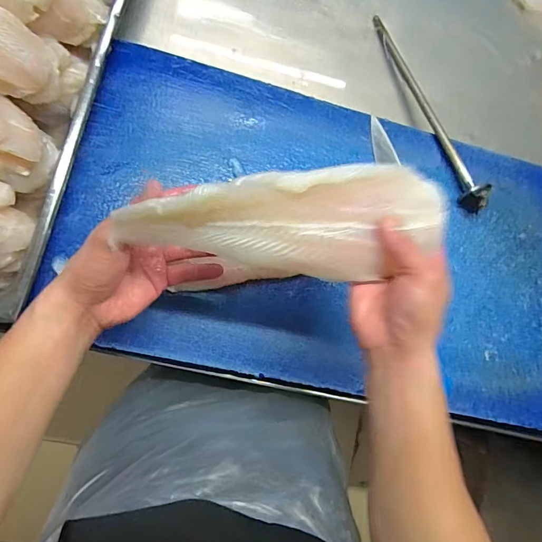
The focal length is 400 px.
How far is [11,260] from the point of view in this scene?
430mm

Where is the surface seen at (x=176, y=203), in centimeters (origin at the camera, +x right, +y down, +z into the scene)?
(-6.8, -4.9, 28.9)

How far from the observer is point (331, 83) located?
0.574 metres

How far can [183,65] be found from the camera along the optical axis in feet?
1.706

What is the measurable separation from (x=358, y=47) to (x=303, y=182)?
382mm

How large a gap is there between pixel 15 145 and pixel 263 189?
0.900ft

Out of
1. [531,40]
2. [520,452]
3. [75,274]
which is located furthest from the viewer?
[520,452]

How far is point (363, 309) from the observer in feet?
1.153

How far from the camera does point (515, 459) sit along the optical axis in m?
0.824

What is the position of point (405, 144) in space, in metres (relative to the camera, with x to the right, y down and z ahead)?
(0.190, -0.179, 0.569)

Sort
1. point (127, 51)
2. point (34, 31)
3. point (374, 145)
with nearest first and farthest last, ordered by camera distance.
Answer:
point (34, 31), point (127, 51), point (374, 145)

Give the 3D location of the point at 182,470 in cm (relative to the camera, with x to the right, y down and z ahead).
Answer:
(-7.4, 16.7, 33.7)

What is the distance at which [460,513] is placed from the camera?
318 mm

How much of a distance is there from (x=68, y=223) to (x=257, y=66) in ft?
1.081

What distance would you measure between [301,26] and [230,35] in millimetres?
106

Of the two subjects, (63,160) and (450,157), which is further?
(450,157)

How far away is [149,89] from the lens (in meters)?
0.499

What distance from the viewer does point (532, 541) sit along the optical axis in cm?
76.4

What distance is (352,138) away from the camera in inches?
21.63

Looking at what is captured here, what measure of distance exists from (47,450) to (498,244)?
0.720m

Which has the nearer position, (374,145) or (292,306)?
(292,306)

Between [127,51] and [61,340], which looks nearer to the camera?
[61,340]

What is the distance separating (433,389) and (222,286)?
0.254m
